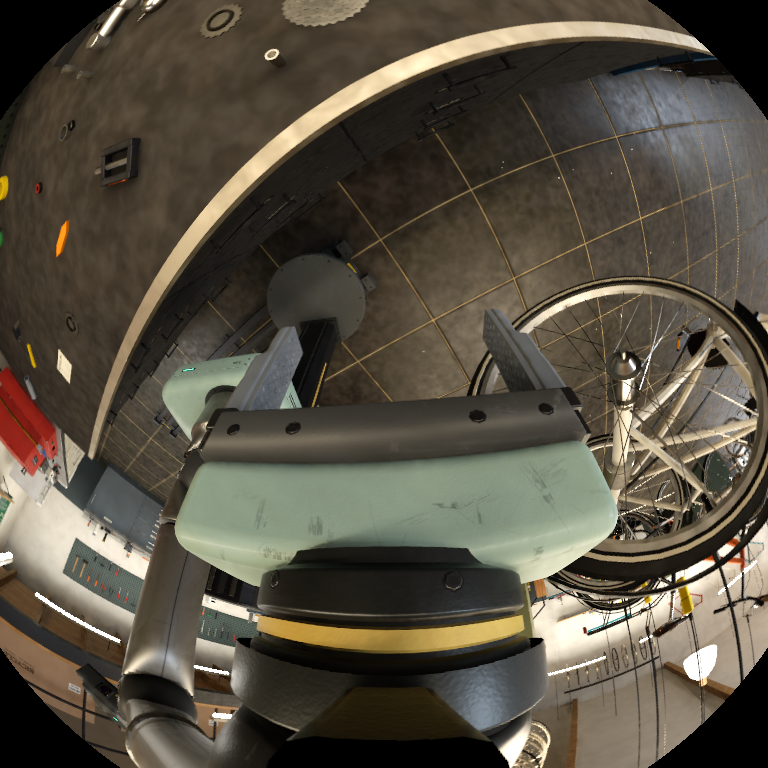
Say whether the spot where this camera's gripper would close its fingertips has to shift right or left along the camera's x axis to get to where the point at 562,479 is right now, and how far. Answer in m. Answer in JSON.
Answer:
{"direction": "right", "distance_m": 0.036}

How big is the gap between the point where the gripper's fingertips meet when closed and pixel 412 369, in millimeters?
1419

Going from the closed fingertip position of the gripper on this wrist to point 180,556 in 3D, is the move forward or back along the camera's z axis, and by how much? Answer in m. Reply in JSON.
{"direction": "forward", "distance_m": 0.085}

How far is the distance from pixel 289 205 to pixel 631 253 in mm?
1725

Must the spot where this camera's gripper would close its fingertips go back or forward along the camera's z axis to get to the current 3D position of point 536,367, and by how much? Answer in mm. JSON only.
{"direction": "back", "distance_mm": 58}

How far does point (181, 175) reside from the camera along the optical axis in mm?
254

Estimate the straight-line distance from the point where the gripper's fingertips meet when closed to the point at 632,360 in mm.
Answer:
387

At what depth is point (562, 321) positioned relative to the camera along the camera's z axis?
1340mm

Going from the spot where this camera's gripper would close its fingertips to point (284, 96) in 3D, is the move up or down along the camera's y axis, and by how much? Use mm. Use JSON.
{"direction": "up", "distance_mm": 333}

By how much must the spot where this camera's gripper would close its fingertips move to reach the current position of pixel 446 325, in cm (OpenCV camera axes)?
(31.7, -26.9, 123.4)

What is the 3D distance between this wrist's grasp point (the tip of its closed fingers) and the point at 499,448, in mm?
111

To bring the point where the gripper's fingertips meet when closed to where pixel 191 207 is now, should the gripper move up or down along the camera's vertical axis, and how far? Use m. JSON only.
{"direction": "up", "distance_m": 0.231}

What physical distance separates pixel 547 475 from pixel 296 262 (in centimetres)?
110.3

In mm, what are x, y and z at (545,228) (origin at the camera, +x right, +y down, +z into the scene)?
(768, -740, 1039)

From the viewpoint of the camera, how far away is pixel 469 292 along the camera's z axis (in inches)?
50.29

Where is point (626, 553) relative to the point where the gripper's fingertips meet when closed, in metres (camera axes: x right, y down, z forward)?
(0.263, 0.218, 0.024)

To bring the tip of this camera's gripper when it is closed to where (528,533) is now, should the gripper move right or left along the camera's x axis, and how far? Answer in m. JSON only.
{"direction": "right", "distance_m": 0.025}

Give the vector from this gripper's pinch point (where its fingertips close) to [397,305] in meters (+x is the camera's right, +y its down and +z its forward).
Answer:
(0.062, -0.352, 1.173)

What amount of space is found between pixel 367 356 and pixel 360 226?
68.8 centimetres

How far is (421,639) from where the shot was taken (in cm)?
2.8
